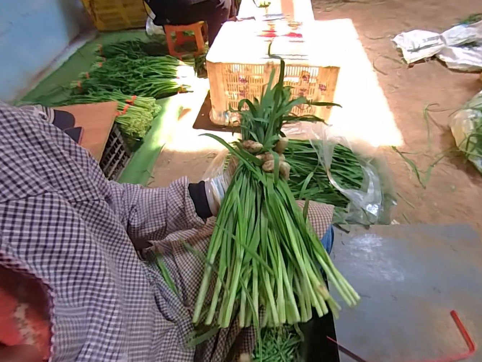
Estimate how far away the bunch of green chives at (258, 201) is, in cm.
38.0
